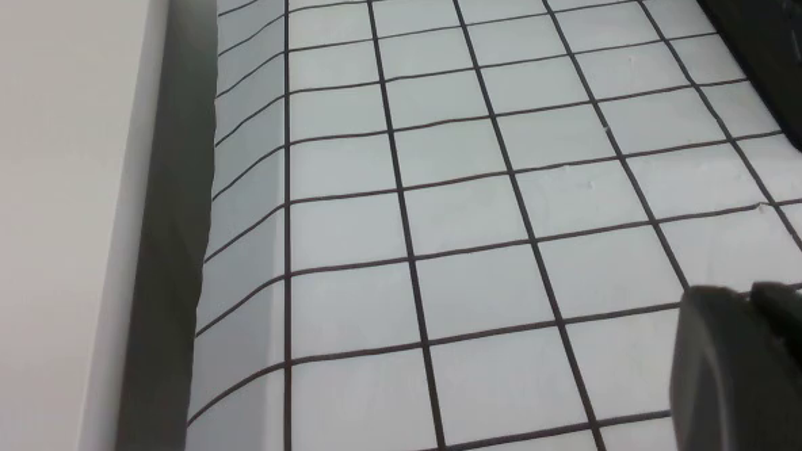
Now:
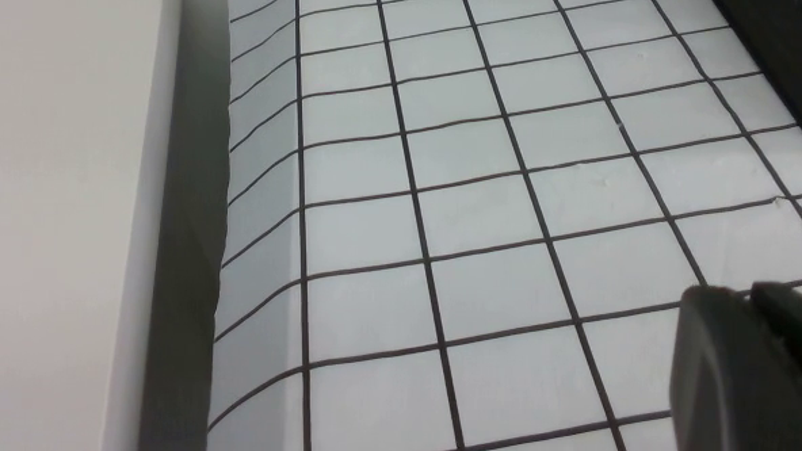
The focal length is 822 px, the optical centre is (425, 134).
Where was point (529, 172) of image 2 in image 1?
[515, 173]
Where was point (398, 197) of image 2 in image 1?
[384, 194]
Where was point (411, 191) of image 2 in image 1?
[397, 189]
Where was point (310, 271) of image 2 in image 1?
[294, 267]
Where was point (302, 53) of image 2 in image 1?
[290, 49]
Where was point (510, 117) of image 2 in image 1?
[497, 117]
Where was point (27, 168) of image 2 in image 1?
[9, 158]
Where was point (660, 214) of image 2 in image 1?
[644, 218]
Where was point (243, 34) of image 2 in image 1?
[231, 28]
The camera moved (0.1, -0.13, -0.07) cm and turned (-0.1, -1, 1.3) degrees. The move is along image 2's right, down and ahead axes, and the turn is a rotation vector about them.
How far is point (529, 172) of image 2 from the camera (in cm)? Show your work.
Match in image 1: (515, 173)
Lens distortion: small
With the camera's turn undone = (515, 173) rotated by (0.1, 1, -1.3) degrees = (530, 169)
Shift in y = 169 - 172 = -3 px, too small to triangulate
Estimated depth ≈ 36.3 cm
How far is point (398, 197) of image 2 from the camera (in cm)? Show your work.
Match in image 1: (384, 194)
Lens distortion: small
With the camera's turn undone = (384, 194) rotated by (0.1, 1, -1.3) degrees = (400, 193)
Shift in y = 193 - 197 = -4 px, too small to triangulate
Estimated depth ≈ 36.0 cm
